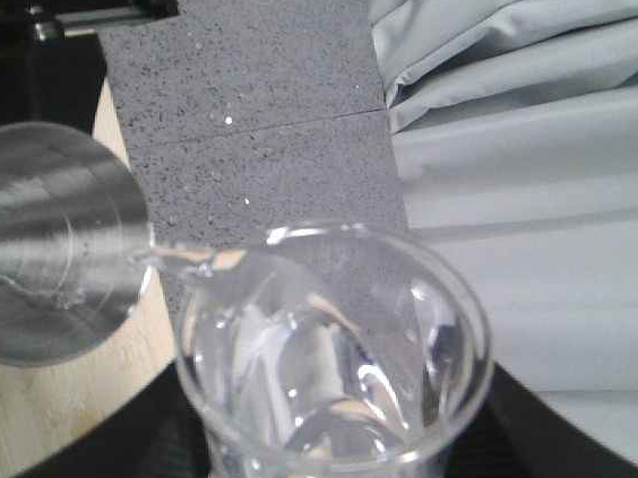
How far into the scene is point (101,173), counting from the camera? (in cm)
12.0 centimeters.
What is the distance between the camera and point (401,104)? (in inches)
21.8 inches.
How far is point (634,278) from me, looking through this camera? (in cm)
50.2 centimeters.
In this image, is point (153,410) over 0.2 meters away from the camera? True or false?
False.
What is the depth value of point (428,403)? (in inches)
4.7 inches.
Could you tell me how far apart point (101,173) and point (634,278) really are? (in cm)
51.0 centimeters.
